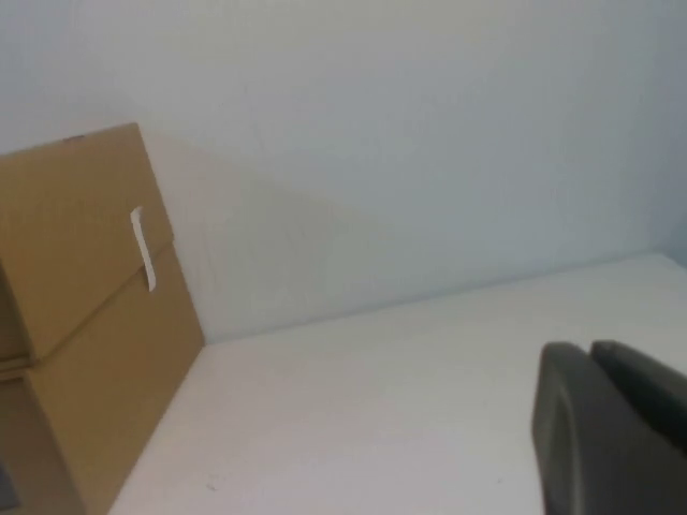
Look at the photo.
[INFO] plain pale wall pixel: (429,129)
